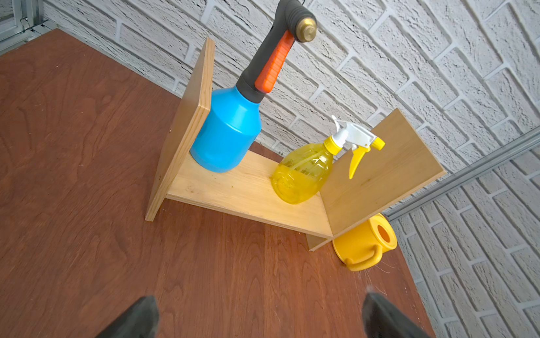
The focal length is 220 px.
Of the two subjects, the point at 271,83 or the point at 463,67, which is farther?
the point at 463,67

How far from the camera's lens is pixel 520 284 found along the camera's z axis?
0.568 m

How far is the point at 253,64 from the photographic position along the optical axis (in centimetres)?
28.6

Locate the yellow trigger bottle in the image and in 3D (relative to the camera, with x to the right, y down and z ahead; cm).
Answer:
(302, 175), at (5.7, 1.3, 40.1)

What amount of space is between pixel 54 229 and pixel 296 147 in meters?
0.580

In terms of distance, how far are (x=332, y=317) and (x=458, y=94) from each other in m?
0.601

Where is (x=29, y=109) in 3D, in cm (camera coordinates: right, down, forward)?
(-37.1, -8.6, 33.0)

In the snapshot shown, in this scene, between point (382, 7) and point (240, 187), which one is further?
point (382, 7)

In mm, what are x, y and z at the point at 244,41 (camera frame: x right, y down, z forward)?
(-58, -266, 504)

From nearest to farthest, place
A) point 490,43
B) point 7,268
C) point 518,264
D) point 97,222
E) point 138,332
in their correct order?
1. point 138,332
2. point 7,268
3. point 97,222
4. point 490,43
5. point 518,264

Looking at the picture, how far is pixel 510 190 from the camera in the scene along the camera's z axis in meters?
0.662

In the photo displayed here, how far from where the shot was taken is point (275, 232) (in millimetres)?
483

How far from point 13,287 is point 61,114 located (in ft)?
0.826

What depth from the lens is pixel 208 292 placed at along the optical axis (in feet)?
1.084

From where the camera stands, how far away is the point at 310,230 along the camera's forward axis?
1.425 feet

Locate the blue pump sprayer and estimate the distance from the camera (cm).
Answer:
[228,133], 31.2 cm

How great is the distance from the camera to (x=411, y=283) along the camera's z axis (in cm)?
68.8

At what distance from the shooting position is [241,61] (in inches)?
21.02

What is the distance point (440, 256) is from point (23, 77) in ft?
3.627
